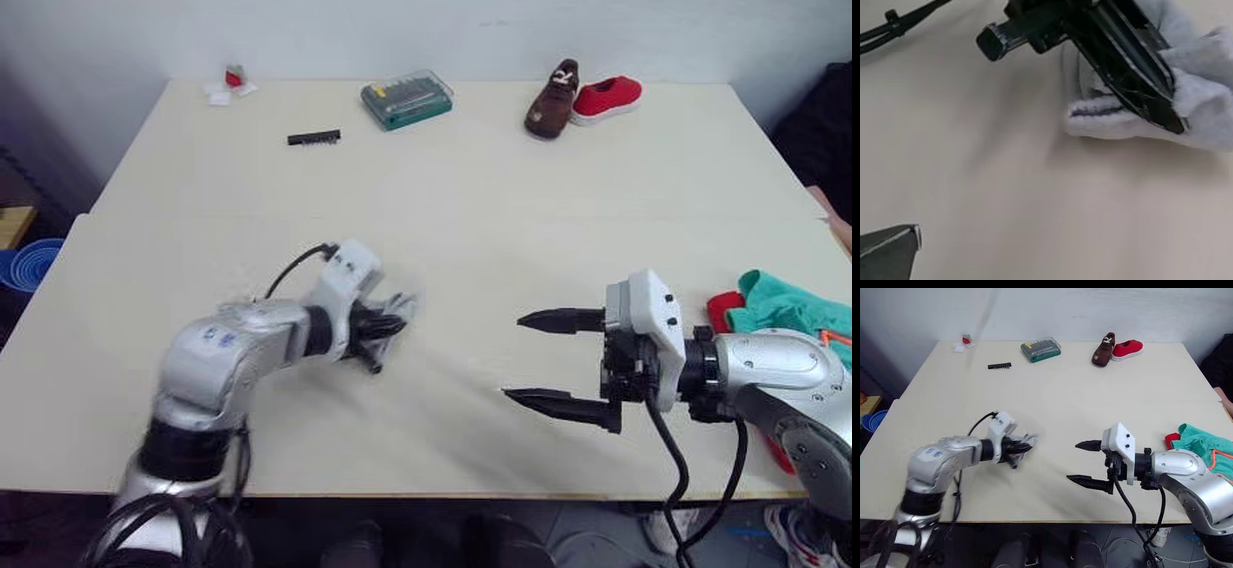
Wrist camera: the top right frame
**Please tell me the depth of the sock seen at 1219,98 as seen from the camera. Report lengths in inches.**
approx. 9.0 inches

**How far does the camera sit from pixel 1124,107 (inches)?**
approx. 9.9 inches

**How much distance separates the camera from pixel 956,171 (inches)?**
approx. 10.9 inches

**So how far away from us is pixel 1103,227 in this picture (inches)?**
approx. 9.4 inches

